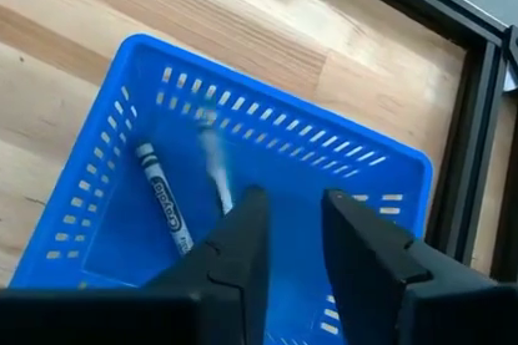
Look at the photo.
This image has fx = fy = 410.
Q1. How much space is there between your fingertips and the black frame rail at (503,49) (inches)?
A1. About 9.5 inches.

